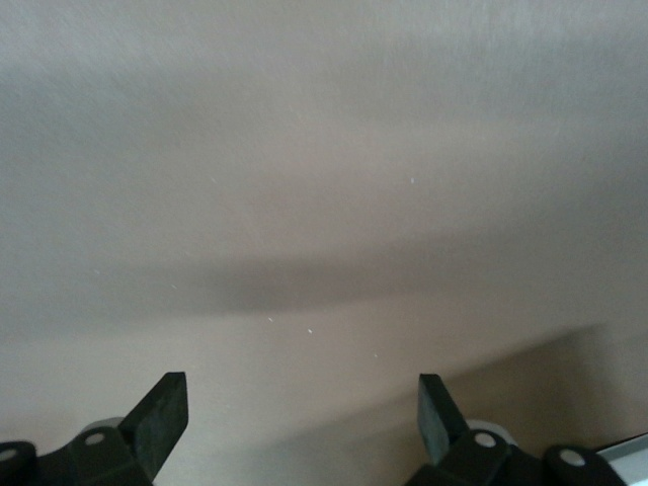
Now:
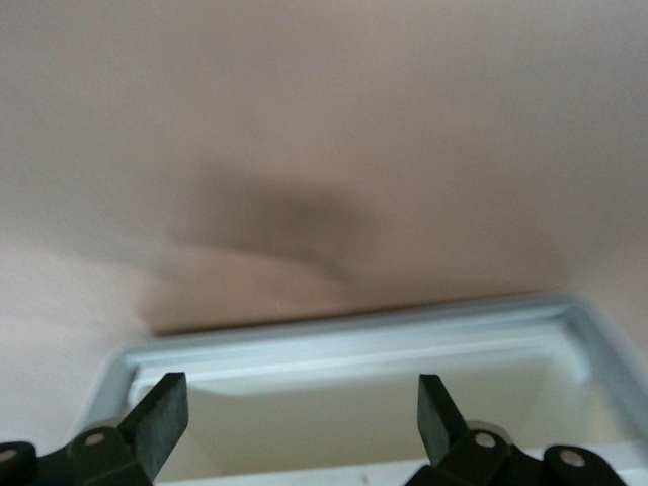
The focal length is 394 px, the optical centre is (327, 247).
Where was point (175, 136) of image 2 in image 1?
[385, 406]
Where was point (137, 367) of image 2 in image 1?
out of view
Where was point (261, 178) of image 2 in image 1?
hidden
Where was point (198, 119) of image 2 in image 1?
[399, 395]
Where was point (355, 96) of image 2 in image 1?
[488, 361]
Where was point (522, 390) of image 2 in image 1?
out of view
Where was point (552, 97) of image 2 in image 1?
[604, 330]
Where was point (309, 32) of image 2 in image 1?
[458, 343]
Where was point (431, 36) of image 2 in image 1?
[525, 326]
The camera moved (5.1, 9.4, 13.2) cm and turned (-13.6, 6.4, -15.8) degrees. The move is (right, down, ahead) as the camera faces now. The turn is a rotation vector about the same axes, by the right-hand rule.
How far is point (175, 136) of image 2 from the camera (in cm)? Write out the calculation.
Match in image 1: (385, 406)
Lens distortion: small
Corrected for the turn = (385, 406) rotated by (13.6, -6.4, 15.8) degrees = (309, 309)
Disparity in y = 309 - 136 = 173 px
Pixels from centre = 309 - 247 = 62 px
Depth = (focal length * move down - pixels from centre * move ahead) / disparity = (394 * 9.4 - 62 * 13.2) / 173 = (3703.6 - 818.4) / 173 = 2885.2 / 173 = 16.7 cm
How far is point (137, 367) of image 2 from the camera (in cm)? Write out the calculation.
Match in image 1: out of view, so can't triangulate
Depth ≈ 23.7 cm
